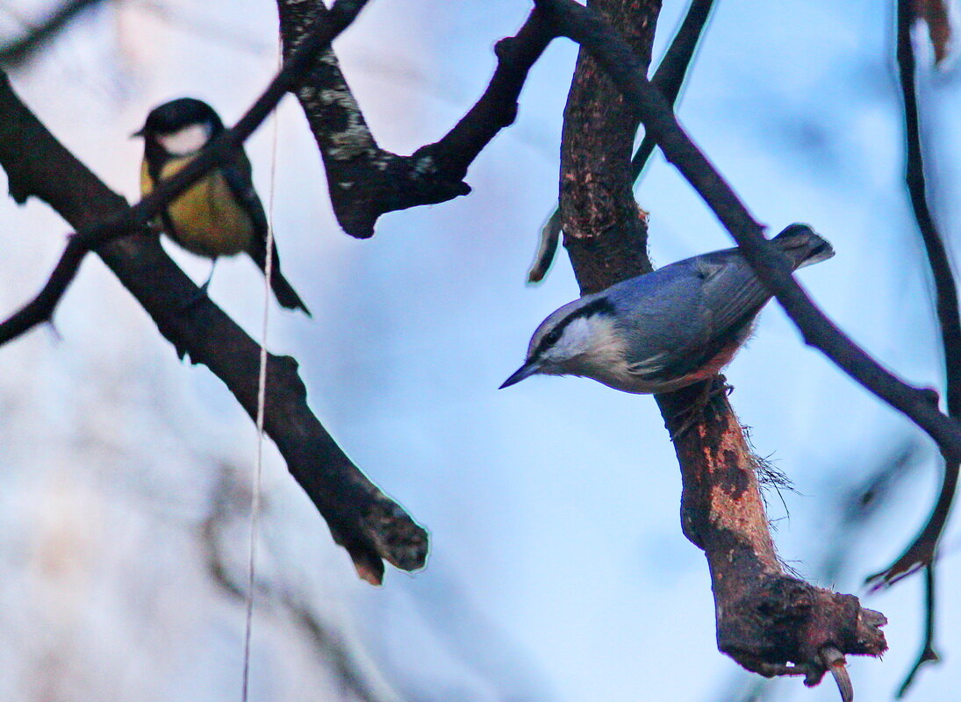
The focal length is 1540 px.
* **longest side of the blue-grey bird seen at (663, 322):** 15.8 cm
* **the blue-grey bird seen at (663, 322) width across:** 5.1 cm
* **the blue-grey bird seen at (663, 322) distance from the yellow-breasted bird seen at (212, 196):** 20.4 cm
